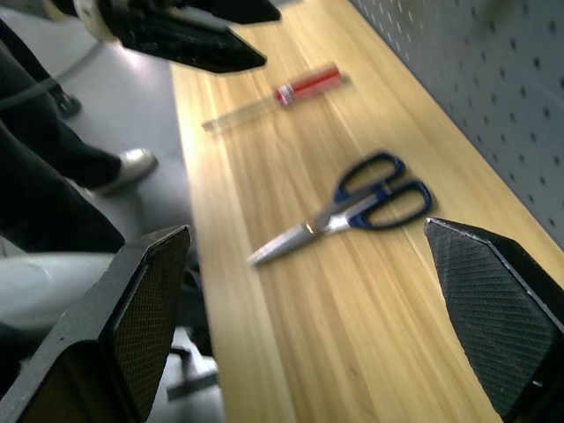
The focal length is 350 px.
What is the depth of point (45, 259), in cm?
38.8
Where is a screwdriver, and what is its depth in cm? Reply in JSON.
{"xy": [326, 78], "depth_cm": 42.7}
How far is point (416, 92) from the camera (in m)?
0.387
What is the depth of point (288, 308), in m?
0.294
